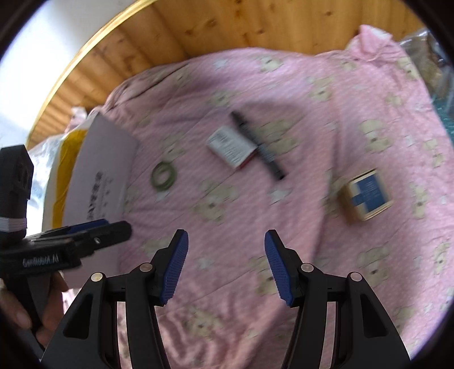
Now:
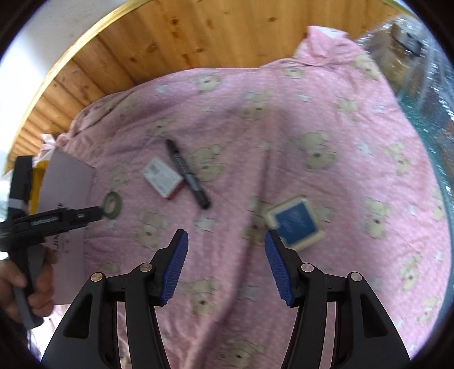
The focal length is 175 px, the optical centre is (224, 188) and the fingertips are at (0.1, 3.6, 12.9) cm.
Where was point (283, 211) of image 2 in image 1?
[362, 180]
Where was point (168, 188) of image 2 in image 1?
[239, 158]
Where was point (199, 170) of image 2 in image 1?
[271, 143]
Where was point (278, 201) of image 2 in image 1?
[348, 175]
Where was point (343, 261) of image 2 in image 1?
[395, 237]
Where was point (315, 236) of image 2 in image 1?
[384, 207]
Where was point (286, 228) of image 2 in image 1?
[363, 196]
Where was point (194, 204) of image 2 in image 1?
[267, 175]
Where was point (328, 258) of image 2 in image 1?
[383, 233]
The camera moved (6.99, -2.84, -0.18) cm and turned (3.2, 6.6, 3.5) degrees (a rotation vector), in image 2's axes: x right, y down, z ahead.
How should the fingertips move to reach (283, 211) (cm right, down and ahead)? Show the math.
In image 1: (362, 180)
Lens distortion: too large to triangulate
Estimated depth ≈ 15.8 cm
Right of the camera ≈ 5.5 cm
Down from the camera ≈ 2.2 cm
From the fingertips = (right, down, depth) - fingertips = (5.5, 2.2, 15.8) - (0.1, 3.6, 12.9) = (5.4, -1.4, 2.9) cm
Between the fingers? no
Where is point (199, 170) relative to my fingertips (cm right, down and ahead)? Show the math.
In image 1: (271, 143)
Lens distortion: small
With the camera's turn undone = (271, 143) rotated by (-3.2, -6.6, -3.5) degrees = (247, 152)
Parallax in x = 247 - 199 = 48 px
Pixels from centre = 247 - 224 = 23 px
Depth = (focal length * move right - pixels from centre * move ahead) / parallax = (175 * 6.99 - 23 * (-0.18)) / 48 = (1223.25 - (-4.14)) / 48 = 1227.39 / 48 = 25.6 cm
Right of the camera = (x - centre x) * depth / focal length = (199 - 224) * 25.6 / 175 = -3.7 cm
Down from the camera = (y - centre y) * depth / focal length = (170 - 188) * 25.6 / 175 = -2.6 cm
From the fingertips = (right, down, depth) - fingertips = (-3.7, -2.6, 25.6) - (0.1, 3.6, 12.9) = (-3.8, -6.2, 12.7) cm
Between the fingers? no
